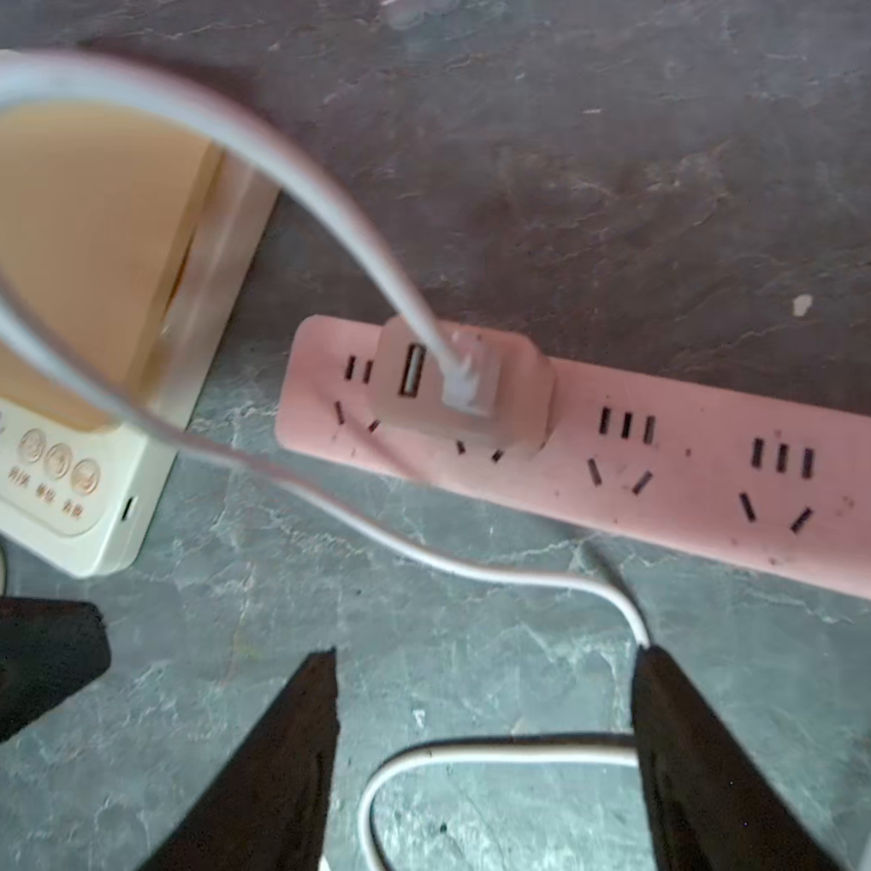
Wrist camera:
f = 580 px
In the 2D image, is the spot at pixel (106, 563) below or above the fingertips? In the 2D image, the spot at pixel (106, 563) is above the fingertips.
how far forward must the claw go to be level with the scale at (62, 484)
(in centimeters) 11.5 centimeters forward.
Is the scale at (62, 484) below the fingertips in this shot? No.
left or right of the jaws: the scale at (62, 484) Left, judging by the image.
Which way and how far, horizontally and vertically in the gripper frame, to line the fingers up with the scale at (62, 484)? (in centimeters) Go 16.1 centimeters left and 5.1 centimeters down.
